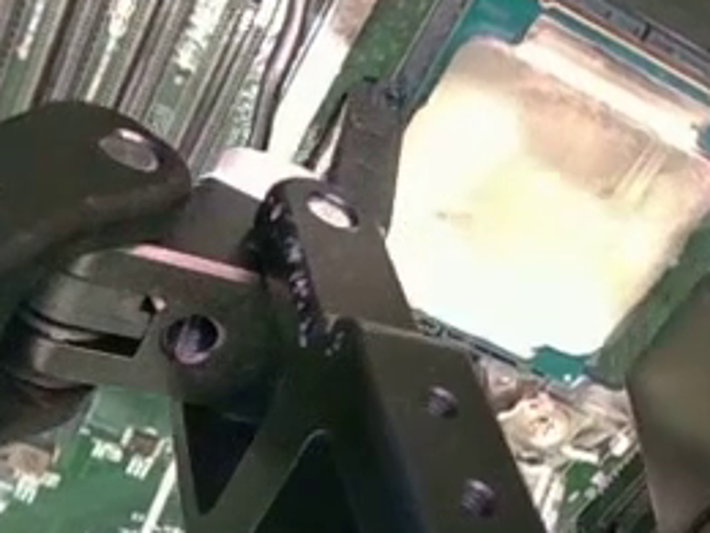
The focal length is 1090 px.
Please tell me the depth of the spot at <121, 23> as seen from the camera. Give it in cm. 15.0
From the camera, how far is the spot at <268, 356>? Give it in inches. 4.2
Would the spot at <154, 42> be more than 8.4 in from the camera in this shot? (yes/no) No.
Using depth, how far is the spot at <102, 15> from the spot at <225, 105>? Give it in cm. 2.0
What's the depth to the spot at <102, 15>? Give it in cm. 14.9
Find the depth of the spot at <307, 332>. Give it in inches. 3.9
